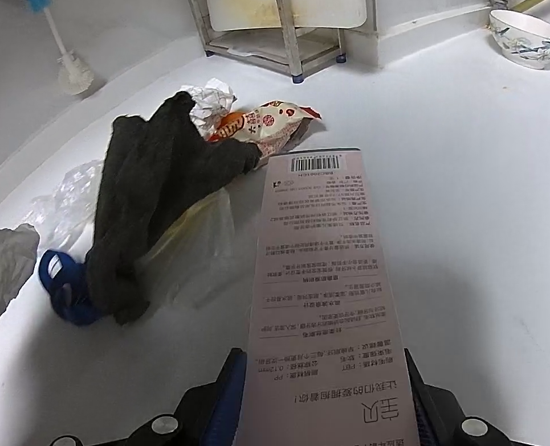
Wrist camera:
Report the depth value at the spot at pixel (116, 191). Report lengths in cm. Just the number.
17.2
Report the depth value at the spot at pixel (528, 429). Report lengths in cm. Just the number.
12.0
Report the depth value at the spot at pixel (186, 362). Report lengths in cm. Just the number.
18.9
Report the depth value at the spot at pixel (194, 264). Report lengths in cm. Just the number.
22.9
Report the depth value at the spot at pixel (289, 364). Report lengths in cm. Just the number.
10.3
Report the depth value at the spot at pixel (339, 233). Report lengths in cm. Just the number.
14.5
